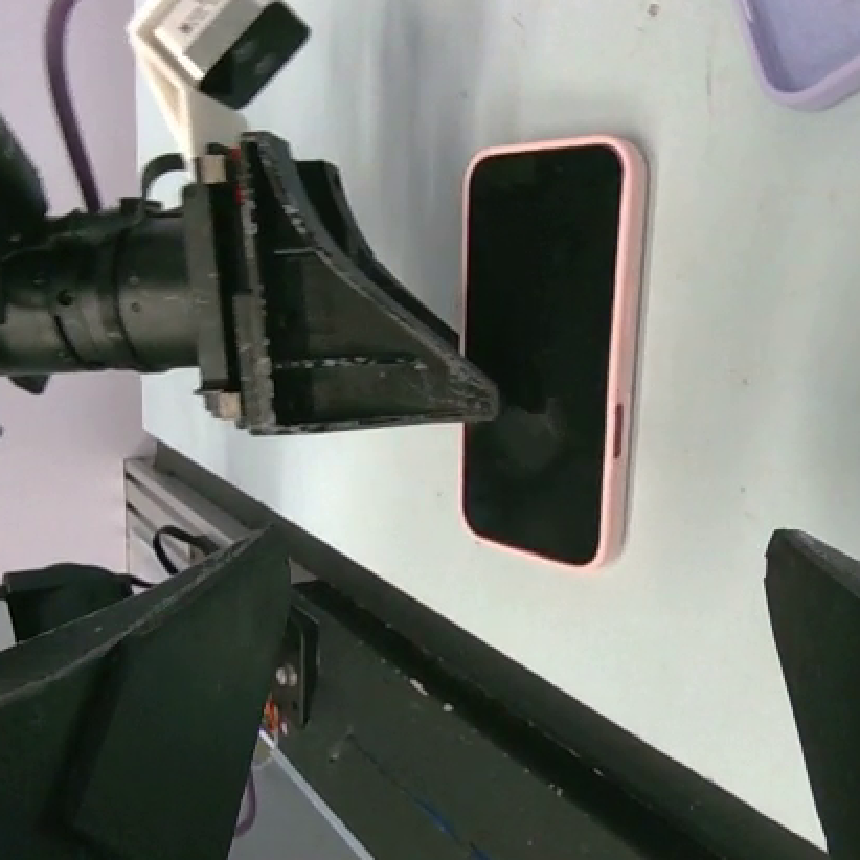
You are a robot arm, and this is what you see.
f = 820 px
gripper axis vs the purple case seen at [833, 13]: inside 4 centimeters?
No.
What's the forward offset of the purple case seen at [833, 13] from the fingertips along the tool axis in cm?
Roughly 14.3 centimeters.
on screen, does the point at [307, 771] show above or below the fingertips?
The point at [307, 771] appears below the fingertips in the image.
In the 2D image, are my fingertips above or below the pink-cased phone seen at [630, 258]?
In the 2D image, the fingertips are below the pink-cased phone seen at [630, 258].
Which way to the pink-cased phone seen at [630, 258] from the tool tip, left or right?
Pretty sure it's right.
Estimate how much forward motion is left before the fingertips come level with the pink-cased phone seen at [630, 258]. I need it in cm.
The pink-cased phone seen at [630, 258] is 14.0 centimeters ahead.
